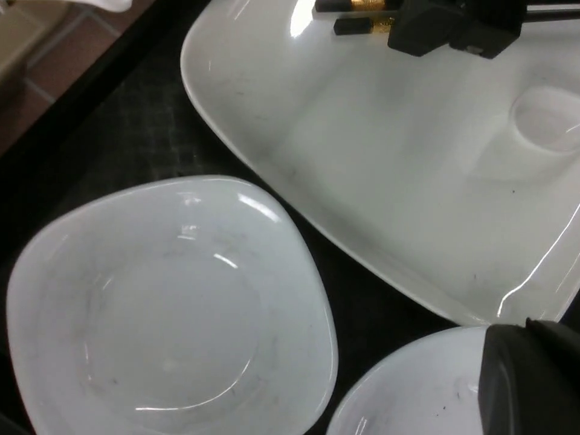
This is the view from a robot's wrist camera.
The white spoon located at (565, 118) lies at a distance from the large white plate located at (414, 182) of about 11 cm.
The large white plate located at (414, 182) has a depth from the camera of 29 cm.
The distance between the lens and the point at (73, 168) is 26 cm.
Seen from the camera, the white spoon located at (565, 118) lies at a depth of 31 cm.
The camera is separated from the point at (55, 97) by 26 cm.
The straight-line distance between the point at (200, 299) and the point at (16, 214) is 9 cm.
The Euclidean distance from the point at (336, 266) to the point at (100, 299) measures 11 cm.
